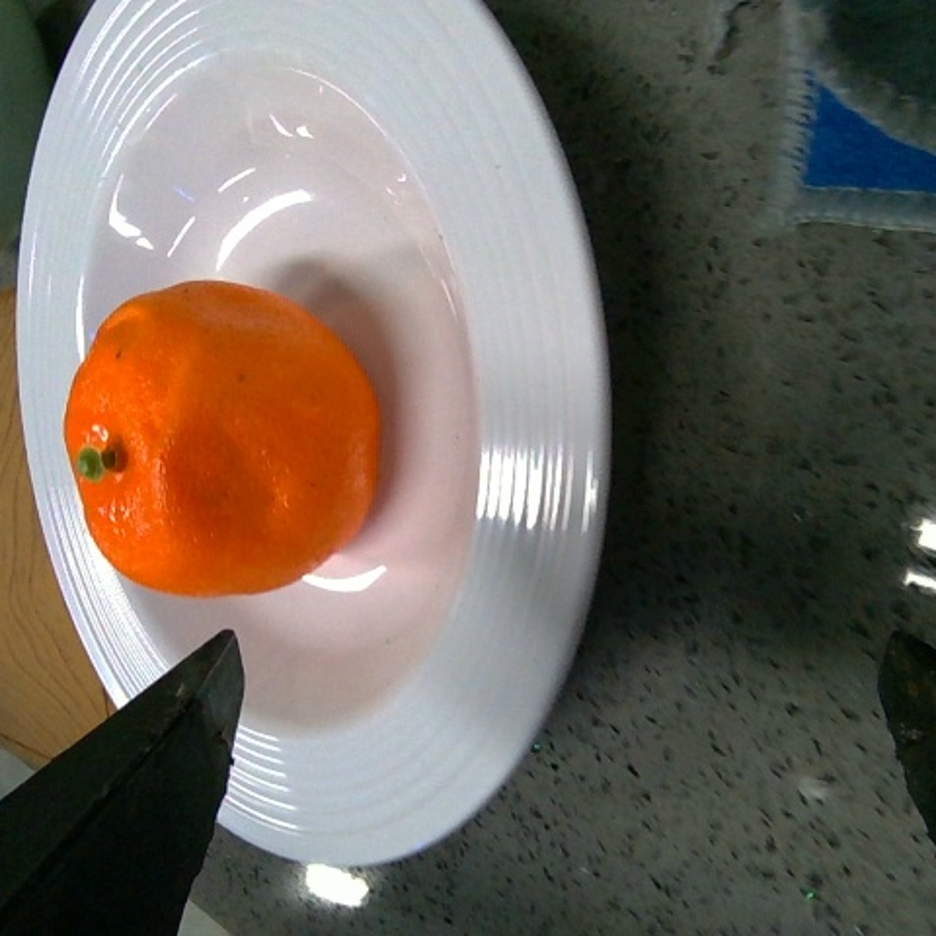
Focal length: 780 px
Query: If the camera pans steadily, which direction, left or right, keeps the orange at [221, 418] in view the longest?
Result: left
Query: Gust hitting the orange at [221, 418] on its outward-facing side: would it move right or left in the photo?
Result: right
